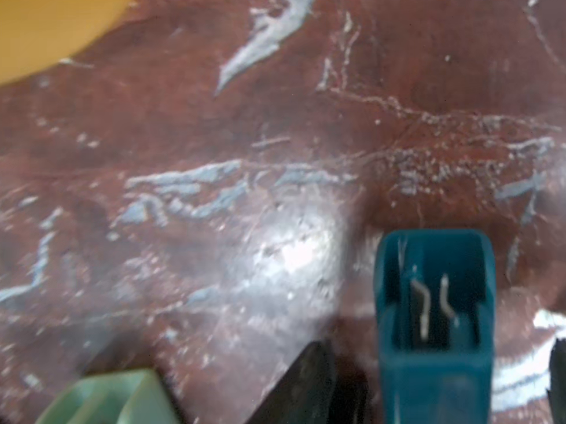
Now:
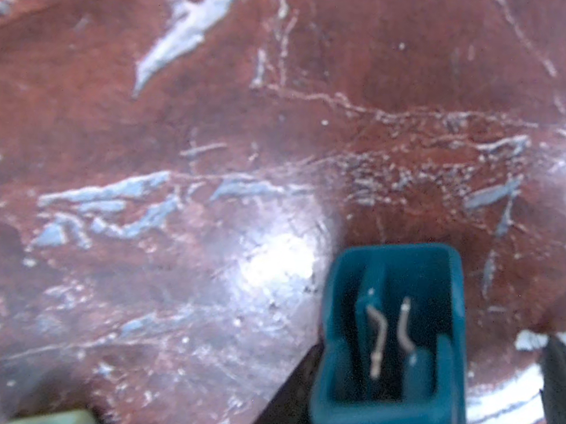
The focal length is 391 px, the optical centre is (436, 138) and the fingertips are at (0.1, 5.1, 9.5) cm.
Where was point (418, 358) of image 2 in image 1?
[460, 320]
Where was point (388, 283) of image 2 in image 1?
[426, 262]
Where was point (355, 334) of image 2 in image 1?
[400, 303]
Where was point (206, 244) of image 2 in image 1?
[268, 225]
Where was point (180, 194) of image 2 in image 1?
[248, 180]
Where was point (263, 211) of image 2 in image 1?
[319, 197]
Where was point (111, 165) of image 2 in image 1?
[191, 153]
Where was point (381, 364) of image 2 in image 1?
[429, 325]
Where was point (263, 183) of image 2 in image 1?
[321, 173]
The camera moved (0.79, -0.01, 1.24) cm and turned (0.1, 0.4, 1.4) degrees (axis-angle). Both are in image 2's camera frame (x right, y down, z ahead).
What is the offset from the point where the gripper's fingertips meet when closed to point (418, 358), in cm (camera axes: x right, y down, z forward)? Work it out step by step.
Same point in image 1: (460, 320)
Lens distortion: small
With the camera's turn undone = (460, 320) rotated by (-0.1, -0.4, -1.4) degrees = (462, 320)
Shift in x = 462 - 418 = 44 px
Pixels from centre = 462 - 436 = 26 px
Depth = (focal length × move right - pixels from centre × move ahead) / shift = (391 × 0.79 - 26 × 1.24) / 44 = (308.89 - 32.24) / 44 = 276.65 / 44 = 6.3 cm
Right of the camera ≈ -0.3 cm
Down from the camera ≈ 3.3 cm
From the fingertips = (right, down, depth) - fingertips = (-0.3, 3.3, 6.3) - (0.1, 5.1, 9.5) = (-0.4, -1.8, -3.2) cm
If I closed now, would that point be between the fingertips? no
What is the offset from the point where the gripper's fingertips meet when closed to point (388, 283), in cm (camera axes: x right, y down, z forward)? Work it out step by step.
Same point in image 1: (426, 262)
Lens distortion: small
With the camera's turn undone = (426, 262) rotated by (-0.1, -0.4, -1.4) degrees = (426, 263)
Shift in x = 426 - 388 = 38 px
Pixels from centre = 426 - 436 = -10 px
Depth = (focal length × move right - pixels from centre × move ahead) / shift = (391 × 0.79 - (-10) × 1.24) / 38 = (308.89 - (-12.4)) / 38 = 321.29 / 38 = 8.5 cm
Right of the camera ≈ -1.0 cm
Down from the camera ≈ 2.9 cm
From the fingertips = (right, down, depth) - fingertips = (-1.0, 2.9, 8.5) - (0.1, 5.1, 9.5) = (-1.1, -2.2, -1.0) cm
If I closed now, would that point be between the fingertips? no
